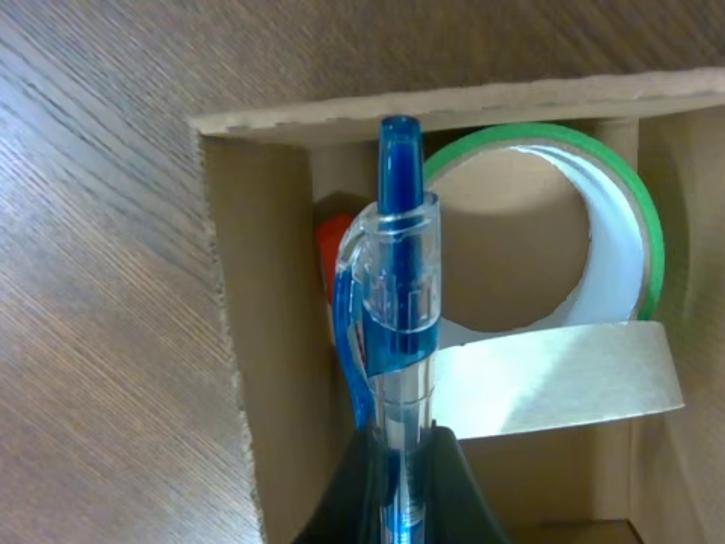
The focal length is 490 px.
**Question:** i need the depth for the pen at pixel <397, 302>
**Answer:** 7.4 centimetres

**Question:** i need the depth for the point at <481, 358>
**Answer:** 13.7 centimetres

**Question:** i need the depth for the point at <50, 46>
**Answer:** 20.0 centimetres

**Question:** i need the depth for the point at <518, 49>
**Answer:** 18.0 centimetres

